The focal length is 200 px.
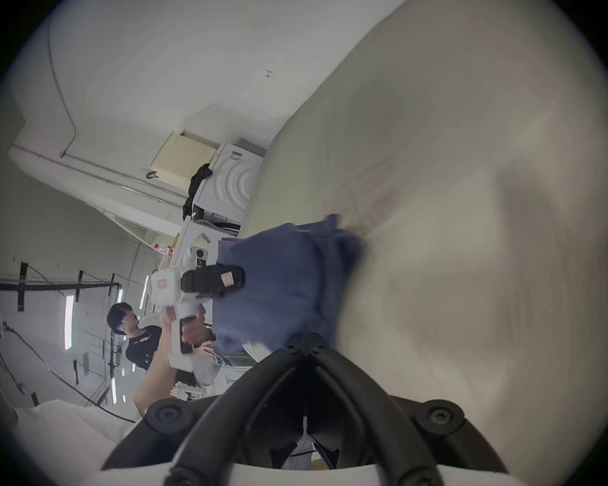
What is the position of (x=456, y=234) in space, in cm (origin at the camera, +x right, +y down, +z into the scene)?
(10.4, -0.7, 10.8)

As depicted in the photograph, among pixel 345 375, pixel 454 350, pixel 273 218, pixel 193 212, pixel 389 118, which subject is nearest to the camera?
pixel 345 375

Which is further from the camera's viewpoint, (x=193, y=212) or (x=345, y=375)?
(x=193, y=212)

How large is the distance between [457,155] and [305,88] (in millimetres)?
1115

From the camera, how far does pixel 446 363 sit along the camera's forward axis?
86 millimetres

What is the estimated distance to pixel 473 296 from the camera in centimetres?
8.6

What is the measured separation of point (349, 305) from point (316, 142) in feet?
1.259

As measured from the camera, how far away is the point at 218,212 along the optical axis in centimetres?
114.1

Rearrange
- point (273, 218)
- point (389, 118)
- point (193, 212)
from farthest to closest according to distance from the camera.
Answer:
point (193, 212)
point (273, 218)
point (389, 118)

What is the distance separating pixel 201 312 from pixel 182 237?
85.4cm

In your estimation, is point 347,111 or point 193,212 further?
point 193,212

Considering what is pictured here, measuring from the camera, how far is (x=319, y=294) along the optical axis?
0.653 ft

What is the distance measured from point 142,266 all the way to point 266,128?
604.3cm

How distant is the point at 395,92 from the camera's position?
0.209 m

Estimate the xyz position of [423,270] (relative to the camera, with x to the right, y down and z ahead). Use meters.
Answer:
(0.087, 0.020, 0.125)

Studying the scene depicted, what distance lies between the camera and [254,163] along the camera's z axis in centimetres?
132.9

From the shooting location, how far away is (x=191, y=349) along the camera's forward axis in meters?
0.300

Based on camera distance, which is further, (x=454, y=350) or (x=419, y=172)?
(x=419, y=172)

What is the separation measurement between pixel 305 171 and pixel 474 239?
375mm

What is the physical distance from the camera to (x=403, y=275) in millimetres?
139

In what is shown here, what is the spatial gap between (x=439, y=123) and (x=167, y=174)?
5.500ft

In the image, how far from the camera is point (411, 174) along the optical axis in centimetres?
15.8

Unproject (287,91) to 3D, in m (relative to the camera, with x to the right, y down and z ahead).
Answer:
(-0.098, -0.883, 0.925)
